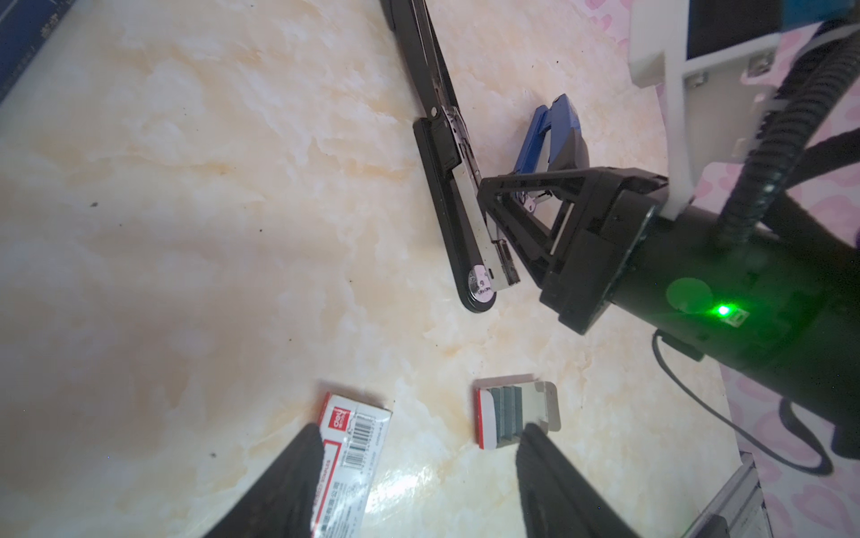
* **remaining stroke from the jaw tips to the green light near (x=723, y=310) (millimetres):** 39
* **the green light near (x=723, y=310) horizontal side vs hand:** right
